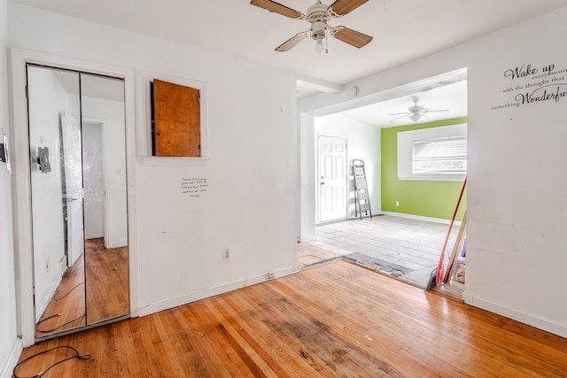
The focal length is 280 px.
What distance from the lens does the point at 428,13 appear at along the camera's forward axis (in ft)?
6.83

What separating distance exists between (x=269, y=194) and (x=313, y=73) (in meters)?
1.55

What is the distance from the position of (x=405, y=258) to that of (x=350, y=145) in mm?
3685

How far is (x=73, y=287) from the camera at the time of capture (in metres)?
2.33

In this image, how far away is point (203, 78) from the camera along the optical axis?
8.79 ft

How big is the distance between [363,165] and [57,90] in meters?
6.43

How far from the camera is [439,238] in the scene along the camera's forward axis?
5016 mm

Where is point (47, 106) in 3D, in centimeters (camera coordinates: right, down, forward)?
(-177, -62, 210)

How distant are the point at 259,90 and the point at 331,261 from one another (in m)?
2.39

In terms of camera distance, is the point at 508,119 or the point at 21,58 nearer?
the point at 21,58

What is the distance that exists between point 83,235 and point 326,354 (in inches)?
82.5

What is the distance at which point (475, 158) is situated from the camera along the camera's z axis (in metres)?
2.57

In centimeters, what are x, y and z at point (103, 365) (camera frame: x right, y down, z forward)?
(-116, 114, 181)

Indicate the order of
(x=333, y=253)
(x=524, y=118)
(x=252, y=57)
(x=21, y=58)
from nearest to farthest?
(x=21, y=58) → (x=524, y=118) → (x=252, y=57) → (x=333, y=253)

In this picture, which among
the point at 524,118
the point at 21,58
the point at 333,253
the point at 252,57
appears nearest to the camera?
the point at 21,58

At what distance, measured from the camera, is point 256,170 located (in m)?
3.08

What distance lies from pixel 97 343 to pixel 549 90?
3.87m

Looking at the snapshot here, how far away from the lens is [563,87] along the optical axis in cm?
207

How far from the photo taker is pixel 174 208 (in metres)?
2.55

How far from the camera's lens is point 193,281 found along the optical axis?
2684 millimetres

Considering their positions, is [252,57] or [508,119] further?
[252,57]

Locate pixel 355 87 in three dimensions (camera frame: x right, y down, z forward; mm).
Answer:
(947, -1336, 3676)

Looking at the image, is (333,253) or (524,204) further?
(333,253)
